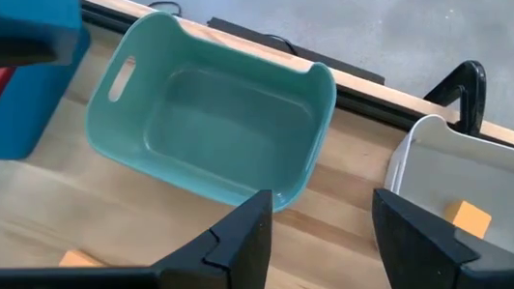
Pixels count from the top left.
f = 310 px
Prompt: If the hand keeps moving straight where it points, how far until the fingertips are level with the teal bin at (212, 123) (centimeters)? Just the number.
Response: 24.6

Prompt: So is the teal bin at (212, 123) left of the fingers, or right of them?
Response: left

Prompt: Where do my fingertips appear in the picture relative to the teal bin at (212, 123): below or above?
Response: below

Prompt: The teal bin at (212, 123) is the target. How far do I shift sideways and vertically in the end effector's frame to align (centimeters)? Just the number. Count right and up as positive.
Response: (-10.8, -4.3)

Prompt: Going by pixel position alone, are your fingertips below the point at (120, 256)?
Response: no

